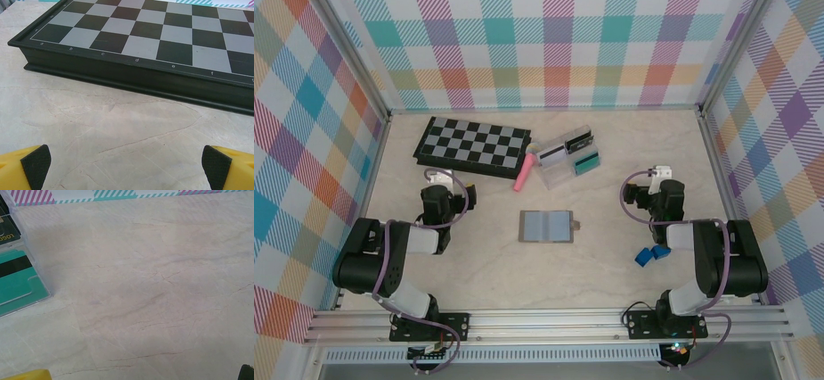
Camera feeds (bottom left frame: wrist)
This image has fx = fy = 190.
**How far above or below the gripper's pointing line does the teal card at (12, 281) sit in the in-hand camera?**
0.9 centimetres up

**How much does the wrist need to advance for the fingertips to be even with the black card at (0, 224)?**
about 13.5 centimetres

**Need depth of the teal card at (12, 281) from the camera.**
about 19.6 centimetres

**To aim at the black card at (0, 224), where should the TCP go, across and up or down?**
14.3 centimetres to the left, 6.4 centimetres up

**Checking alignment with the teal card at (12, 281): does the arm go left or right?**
left

